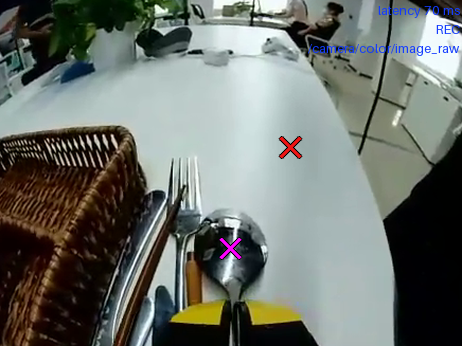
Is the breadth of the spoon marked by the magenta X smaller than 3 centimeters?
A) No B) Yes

A) No

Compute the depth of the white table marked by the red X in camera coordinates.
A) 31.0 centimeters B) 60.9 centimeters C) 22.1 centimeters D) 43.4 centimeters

C) 22.1 centimeters

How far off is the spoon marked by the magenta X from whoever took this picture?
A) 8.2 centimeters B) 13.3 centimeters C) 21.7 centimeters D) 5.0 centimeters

B) 13.3 centimeters

